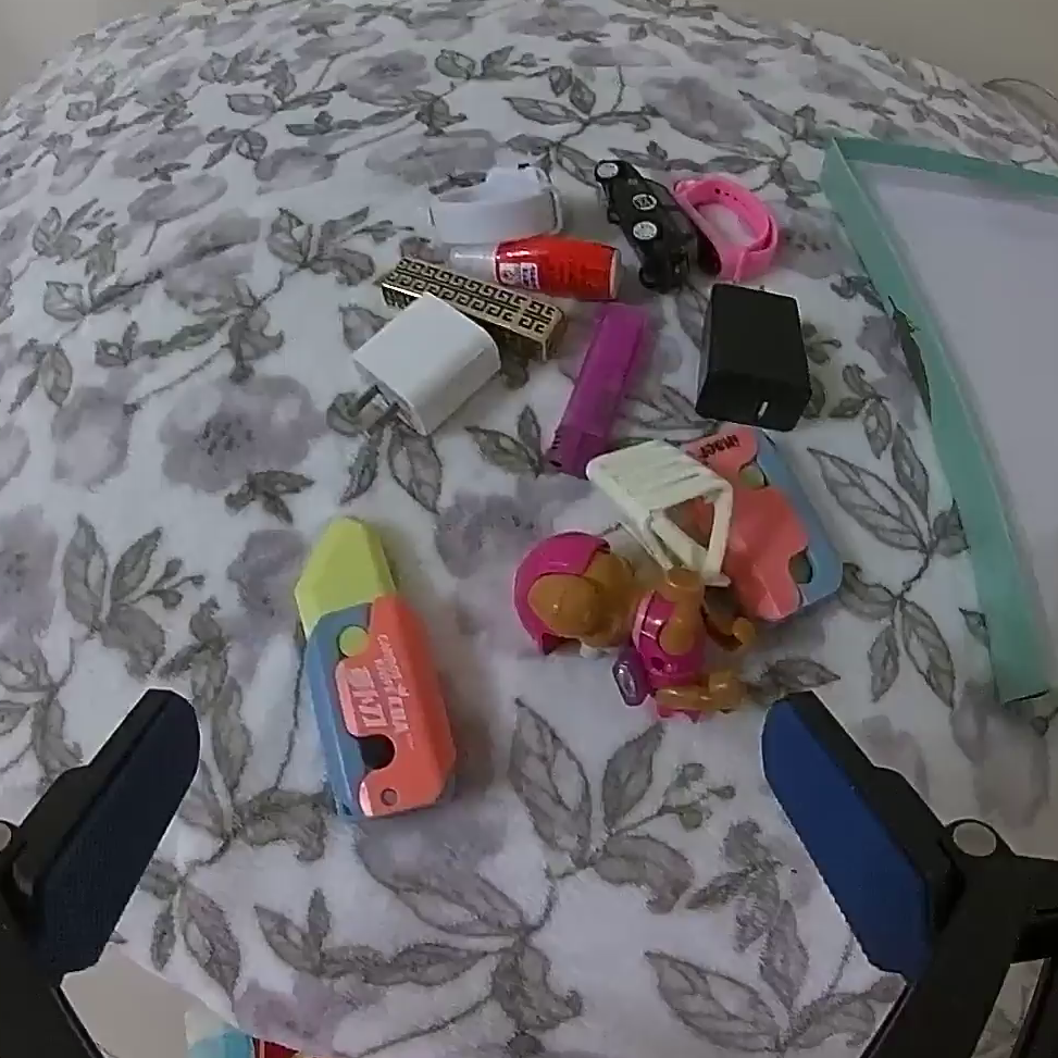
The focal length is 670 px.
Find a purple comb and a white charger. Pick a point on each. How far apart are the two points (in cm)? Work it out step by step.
Purple comb: pixel (585, 428), depth ≈ 24.4 cm
White charger: pixel (427, 359), depth ≈ 24.5 cm
Offset across the image ≈ 6.4 cm
Depth offset = 24.5 - 24.4 = 0.1 cm
Total distance = √(offset across the image² + depth offset²) = √(6.4² + 0.1²) = 6.4 cm
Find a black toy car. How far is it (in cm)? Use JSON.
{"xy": [663, 237], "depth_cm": 25.4}
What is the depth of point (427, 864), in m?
0.194
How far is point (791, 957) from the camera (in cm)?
16.7
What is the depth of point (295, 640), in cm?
22.9
